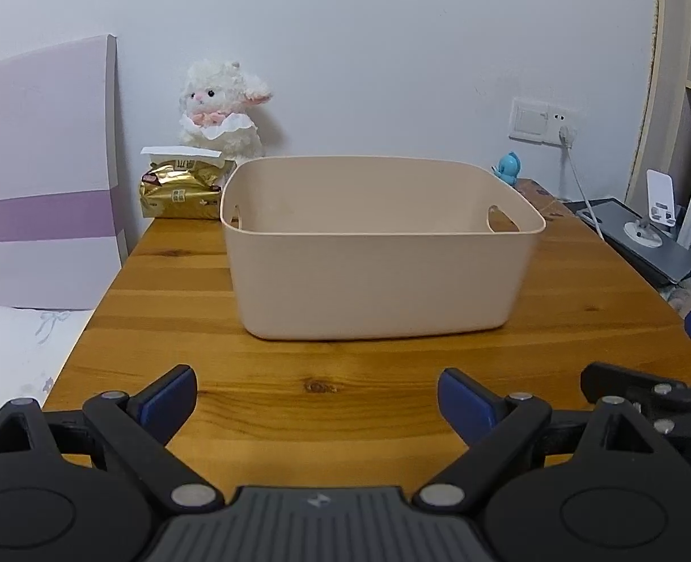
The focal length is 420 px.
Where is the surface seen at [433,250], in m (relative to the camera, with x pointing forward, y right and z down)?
(0.338, 0.072, -0.024)

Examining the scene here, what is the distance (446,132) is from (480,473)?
0.840 meters

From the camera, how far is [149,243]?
1.789ft

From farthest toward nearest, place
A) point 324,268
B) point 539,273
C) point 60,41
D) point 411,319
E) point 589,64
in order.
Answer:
point 589,64, point 60,41, point 539,273, point 411,319, point 324,268

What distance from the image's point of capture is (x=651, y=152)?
85.1 cm

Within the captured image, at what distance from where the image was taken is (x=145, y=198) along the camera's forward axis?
1.923 ft

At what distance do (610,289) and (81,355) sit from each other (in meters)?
0.648

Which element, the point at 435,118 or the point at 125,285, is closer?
the point at 125,285

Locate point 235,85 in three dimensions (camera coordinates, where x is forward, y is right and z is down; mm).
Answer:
(637, -180, -325)

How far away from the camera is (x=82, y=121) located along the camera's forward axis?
0.637m

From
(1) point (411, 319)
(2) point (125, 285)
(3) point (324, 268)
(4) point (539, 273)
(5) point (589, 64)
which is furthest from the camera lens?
(5) point (589, 64)

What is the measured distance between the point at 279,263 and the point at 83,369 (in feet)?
0.711

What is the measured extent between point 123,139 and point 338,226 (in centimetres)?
52.8

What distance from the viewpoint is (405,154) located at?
832mm

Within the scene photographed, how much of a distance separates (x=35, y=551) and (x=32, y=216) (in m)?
0.892

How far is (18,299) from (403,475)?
3.016ft

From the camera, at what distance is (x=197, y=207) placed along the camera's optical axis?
597mm

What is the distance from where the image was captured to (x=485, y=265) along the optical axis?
1.177 feet

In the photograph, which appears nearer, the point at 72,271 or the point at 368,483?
the point at 368,483

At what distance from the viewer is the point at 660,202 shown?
681 millimetres

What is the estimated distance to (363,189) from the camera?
521mm

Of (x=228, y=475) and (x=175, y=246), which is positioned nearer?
(x=228, y=475)

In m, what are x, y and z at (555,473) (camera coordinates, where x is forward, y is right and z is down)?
(0.063, 0.038, 0.034)
